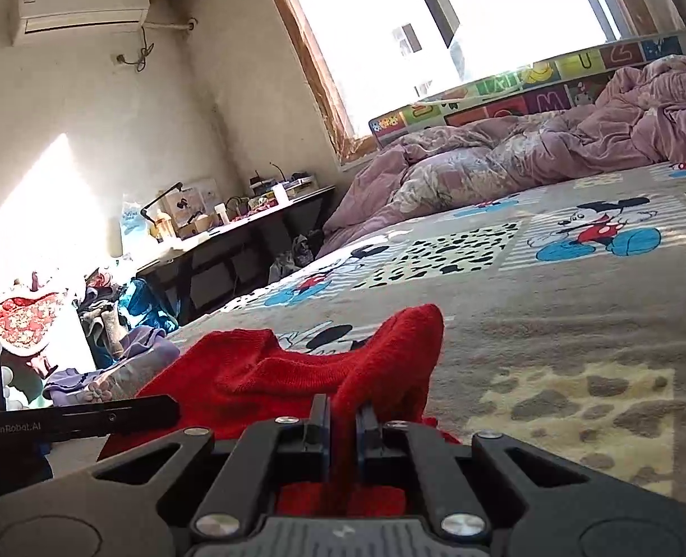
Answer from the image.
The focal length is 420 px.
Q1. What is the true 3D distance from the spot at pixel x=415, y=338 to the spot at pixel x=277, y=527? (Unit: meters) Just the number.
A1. 0.11

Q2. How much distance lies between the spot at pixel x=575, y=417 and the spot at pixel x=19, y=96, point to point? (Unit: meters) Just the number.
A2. 2.33

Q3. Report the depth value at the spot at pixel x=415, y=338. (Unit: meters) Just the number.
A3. 0.15

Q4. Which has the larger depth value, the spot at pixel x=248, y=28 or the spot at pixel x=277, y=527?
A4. spot at pixel x=248, y=28

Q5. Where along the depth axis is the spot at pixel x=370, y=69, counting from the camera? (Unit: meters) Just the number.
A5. 1.77

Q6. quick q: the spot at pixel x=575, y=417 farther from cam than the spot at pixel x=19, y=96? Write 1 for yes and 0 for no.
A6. 0

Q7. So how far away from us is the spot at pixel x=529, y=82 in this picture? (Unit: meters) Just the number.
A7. 1.34

